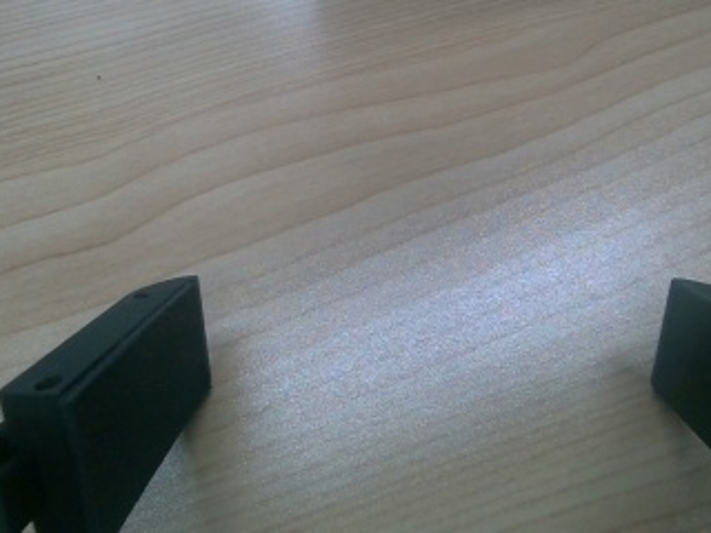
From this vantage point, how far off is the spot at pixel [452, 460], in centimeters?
9.3
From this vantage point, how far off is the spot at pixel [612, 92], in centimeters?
13.2
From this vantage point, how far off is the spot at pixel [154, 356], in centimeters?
7.3
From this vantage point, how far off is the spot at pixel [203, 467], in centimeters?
9.6
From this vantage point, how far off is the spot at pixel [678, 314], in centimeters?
7.8
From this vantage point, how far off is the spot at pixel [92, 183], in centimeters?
12.7
